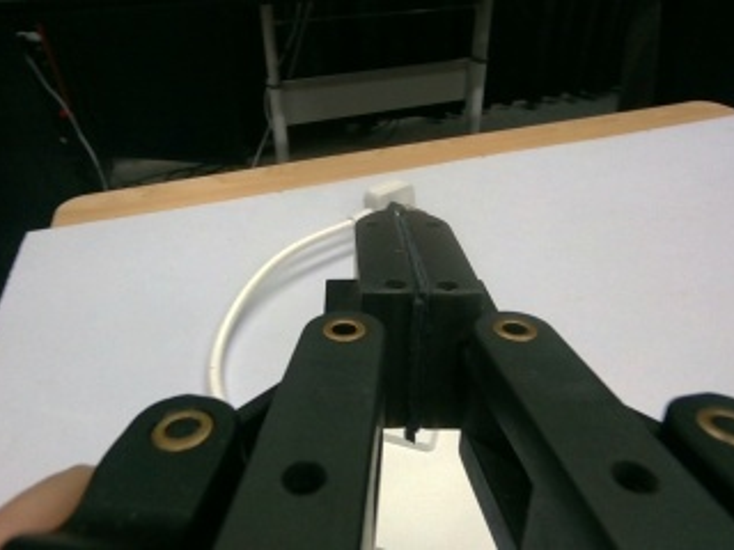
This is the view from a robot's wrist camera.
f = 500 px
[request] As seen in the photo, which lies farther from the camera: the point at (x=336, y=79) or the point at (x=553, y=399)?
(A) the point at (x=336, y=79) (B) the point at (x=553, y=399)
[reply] (A) the point at (x=336, y=79)
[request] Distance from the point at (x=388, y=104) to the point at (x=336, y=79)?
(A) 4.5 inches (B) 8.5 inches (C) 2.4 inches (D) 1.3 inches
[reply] (B) 8.5 inches
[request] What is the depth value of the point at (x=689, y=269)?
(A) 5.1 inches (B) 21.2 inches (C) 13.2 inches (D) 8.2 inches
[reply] (C) 13.2 inches
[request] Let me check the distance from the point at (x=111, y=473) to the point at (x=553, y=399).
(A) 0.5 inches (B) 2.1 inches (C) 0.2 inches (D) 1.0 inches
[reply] (B) 2.1 inches
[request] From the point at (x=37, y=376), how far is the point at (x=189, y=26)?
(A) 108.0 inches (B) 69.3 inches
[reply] (B) 69.3 inches
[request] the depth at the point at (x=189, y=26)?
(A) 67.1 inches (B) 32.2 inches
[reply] (A) 67.1 inches
